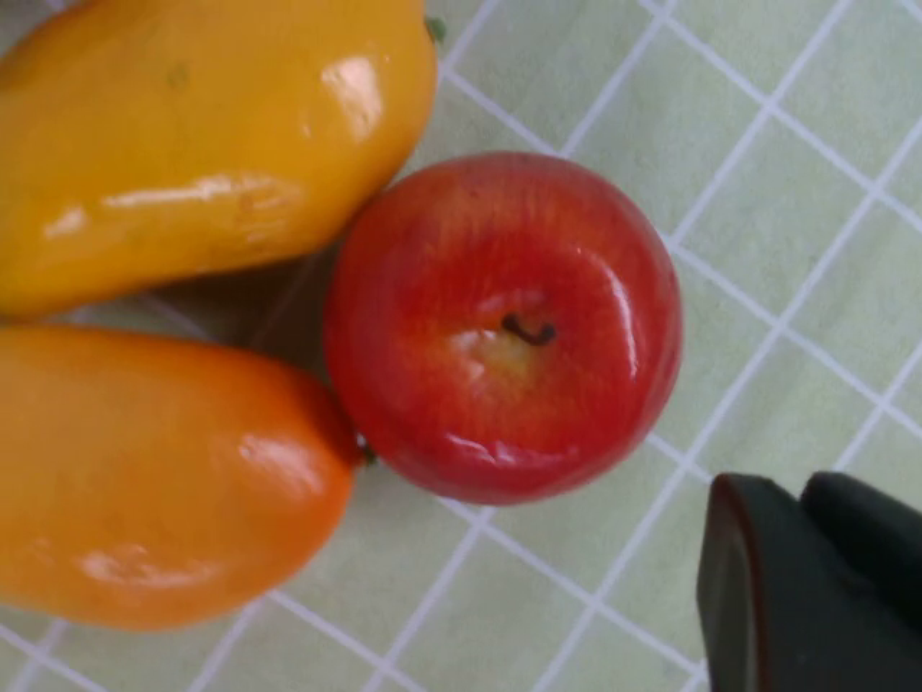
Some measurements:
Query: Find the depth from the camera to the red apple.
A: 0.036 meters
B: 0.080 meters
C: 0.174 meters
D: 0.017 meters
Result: C
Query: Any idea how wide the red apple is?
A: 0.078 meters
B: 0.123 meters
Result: A
